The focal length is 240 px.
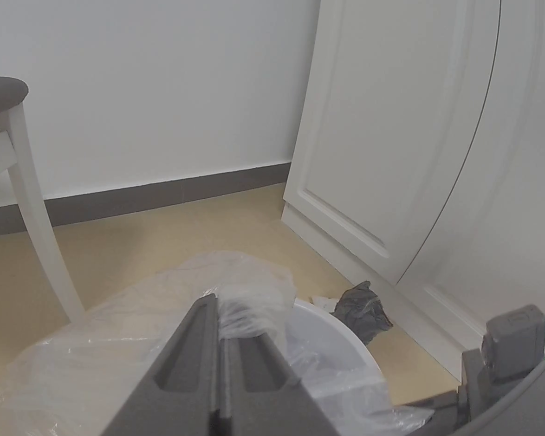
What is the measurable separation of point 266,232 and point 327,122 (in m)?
0.364

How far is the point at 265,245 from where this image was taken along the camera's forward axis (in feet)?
2.285

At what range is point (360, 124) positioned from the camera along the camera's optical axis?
1.623 feet

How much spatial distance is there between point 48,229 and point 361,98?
2.013 ft

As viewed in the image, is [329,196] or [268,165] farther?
[268,165]

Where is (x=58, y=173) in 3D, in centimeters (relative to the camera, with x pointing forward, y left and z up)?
(46.0, 55.0, 9.8)

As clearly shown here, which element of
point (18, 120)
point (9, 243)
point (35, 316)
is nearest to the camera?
point (18, 120)

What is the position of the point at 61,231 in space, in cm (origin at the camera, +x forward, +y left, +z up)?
(51.3, 57.9, -6.2)

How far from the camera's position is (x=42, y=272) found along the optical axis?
399 mm

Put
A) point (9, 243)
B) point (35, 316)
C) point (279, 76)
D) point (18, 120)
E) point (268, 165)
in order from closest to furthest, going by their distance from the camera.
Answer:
point (18, 120) → point (35, 316) → point (9, 243) → point (279, 76) → point (268, 165)

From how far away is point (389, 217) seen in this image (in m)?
0.502

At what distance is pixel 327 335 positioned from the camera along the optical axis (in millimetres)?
233

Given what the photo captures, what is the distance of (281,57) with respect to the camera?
0.700m

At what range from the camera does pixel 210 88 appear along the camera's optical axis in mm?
612

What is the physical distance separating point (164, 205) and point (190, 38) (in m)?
0.517

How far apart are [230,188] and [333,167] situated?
1.382ft

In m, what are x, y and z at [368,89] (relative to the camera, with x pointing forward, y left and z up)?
(0.452, -0.211, 0.254)

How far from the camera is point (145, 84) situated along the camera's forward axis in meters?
0.487

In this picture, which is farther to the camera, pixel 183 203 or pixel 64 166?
pixel 183 203

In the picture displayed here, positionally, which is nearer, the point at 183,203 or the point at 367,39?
the point at 367,39

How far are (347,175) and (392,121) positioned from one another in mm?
160

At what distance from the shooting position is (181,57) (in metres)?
0.506

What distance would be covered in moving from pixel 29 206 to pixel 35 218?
21mm
